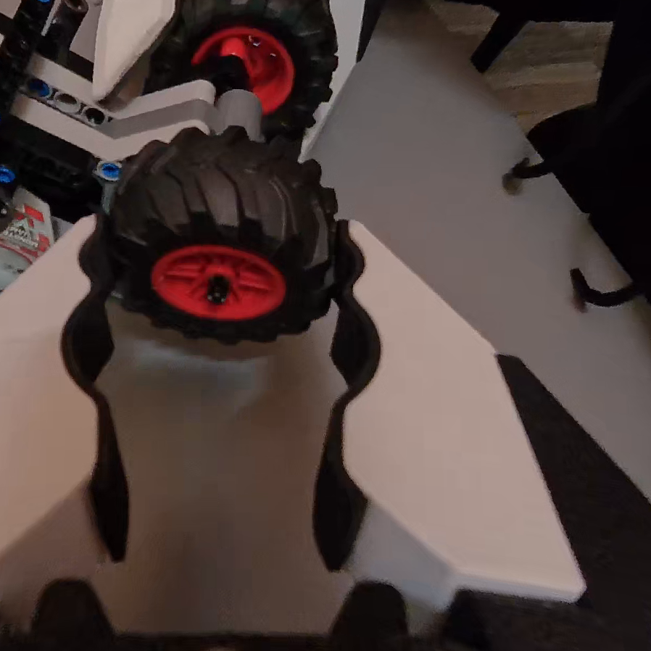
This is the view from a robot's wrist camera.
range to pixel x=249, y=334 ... 13.8 cm.
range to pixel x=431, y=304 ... 10.9 cm.
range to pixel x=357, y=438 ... 8.2 cm.
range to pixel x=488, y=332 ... 25.4 cm.
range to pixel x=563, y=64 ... 177.5 cm.
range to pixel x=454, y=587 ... 6.7 cm.
